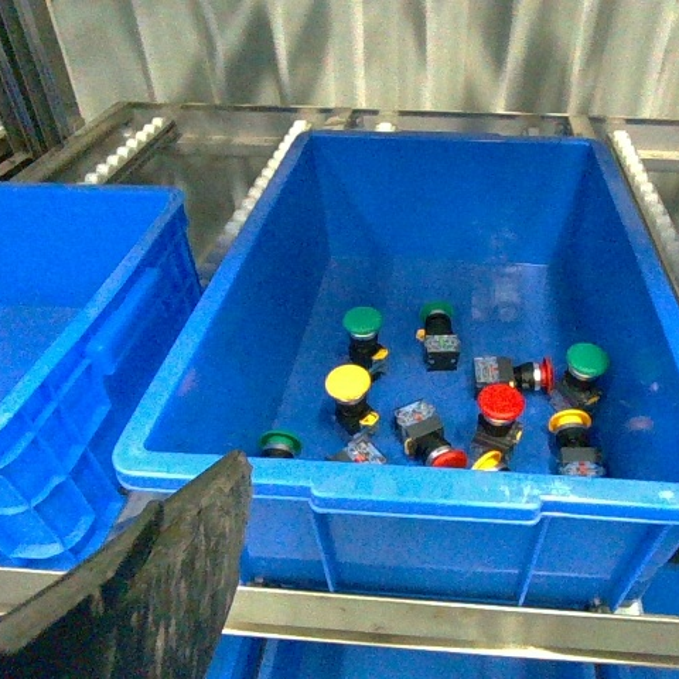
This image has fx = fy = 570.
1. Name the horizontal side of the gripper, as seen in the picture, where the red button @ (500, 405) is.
right
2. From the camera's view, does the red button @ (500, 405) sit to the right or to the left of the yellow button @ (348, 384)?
right
